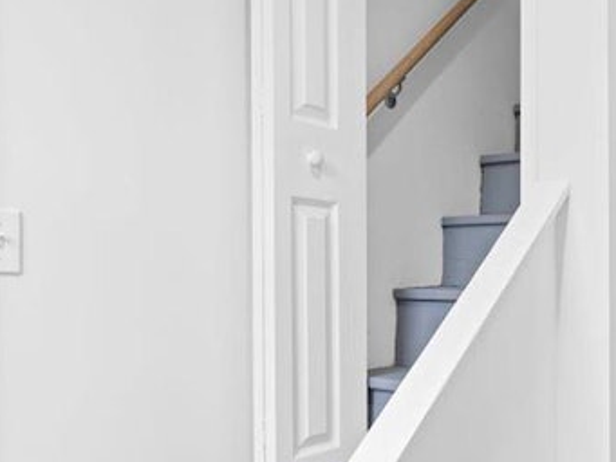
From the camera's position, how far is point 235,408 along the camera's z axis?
1.91 metres

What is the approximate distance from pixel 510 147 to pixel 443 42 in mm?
578

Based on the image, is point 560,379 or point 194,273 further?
point 194,273

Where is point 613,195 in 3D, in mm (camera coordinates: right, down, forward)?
(542, -62, 1308)

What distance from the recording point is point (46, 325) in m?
1.60

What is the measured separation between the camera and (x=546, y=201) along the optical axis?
1322 millimetres

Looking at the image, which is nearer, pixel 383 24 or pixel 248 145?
pixel 248 145

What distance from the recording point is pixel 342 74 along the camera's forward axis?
2078 millimetres

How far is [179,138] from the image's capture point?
1845mm

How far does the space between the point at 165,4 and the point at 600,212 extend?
112 centimetres

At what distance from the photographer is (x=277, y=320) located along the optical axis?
1.86 m

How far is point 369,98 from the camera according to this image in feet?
7.37

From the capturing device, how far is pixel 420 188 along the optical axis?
2574 mm

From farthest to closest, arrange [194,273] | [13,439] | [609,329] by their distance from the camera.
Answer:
[194,273]
[13,439]
[609,329]

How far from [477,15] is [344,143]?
116cm

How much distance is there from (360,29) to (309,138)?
0.39 metres

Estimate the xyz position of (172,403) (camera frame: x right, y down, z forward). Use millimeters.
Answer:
(-322, 413, 1789)

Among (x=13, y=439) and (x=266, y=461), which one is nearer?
(x=13, y=439)

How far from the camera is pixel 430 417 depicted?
3.34ft

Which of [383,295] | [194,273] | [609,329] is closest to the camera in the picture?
[609,329]

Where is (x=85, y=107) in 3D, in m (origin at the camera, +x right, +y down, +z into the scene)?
(-0.48, -0.27, 1.69)

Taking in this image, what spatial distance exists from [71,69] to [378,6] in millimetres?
1170

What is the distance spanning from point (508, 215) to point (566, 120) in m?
1.22
